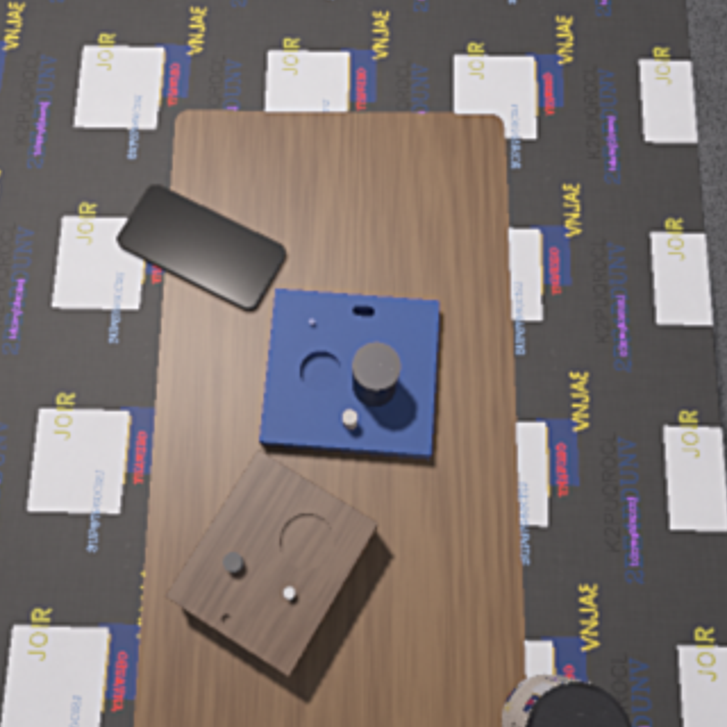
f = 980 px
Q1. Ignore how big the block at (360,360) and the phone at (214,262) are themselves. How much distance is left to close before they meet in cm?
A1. 1.0

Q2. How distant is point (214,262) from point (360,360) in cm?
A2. 18.5

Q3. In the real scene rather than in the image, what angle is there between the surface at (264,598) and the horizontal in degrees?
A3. 0

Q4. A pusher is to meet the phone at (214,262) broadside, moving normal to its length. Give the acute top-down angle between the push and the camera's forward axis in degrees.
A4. 27

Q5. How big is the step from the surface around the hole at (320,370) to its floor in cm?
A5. 1.1

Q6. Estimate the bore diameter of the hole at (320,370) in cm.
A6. 3.5

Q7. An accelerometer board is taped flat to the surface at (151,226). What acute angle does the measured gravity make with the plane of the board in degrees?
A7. 90

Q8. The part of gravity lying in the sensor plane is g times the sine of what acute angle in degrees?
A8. 15

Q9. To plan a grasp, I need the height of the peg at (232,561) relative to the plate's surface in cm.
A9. 1.5

